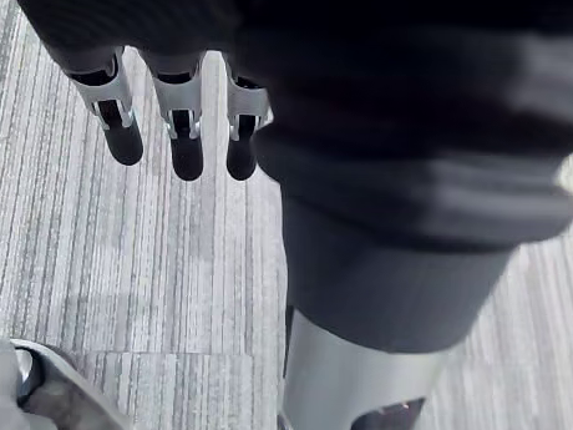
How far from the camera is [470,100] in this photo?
0.049 meters

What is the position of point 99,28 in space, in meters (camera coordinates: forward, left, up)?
(0.081, 0.041, 0.041)

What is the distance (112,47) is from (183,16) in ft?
0.130

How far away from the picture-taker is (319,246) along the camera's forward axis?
63 mm

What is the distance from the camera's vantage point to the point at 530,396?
65.1cm

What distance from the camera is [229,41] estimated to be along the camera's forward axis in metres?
0.071

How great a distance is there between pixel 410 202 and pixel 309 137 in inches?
0.71

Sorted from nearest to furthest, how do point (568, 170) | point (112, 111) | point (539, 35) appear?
1. point (539, 35)
2. point (112, 111)
3. point (568, 170)

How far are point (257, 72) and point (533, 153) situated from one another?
0.138ft

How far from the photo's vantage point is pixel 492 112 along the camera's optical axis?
49 mm

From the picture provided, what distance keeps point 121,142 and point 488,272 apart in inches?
6.30

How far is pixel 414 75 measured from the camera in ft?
0.164

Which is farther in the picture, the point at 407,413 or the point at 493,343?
the point at 493,343

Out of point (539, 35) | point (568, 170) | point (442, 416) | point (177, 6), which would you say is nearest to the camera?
point (539, 35)

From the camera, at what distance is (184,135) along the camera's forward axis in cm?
17.3

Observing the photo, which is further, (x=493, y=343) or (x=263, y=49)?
(x=493, y=343)

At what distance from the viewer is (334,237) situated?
61 millimetres

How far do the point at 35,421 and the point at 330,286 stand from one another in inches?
12.79

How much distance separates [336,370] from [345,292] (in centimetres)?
1.7

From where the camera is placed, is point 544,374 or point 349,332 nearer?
point 349,332

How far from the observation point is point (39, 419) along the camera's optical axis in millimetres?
275

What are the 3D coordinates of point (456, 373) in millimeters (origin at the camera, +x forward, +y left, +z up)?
(580, -255, -239)

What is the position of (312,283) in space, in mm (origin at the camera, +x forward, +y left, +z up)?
(67, -4, -12)
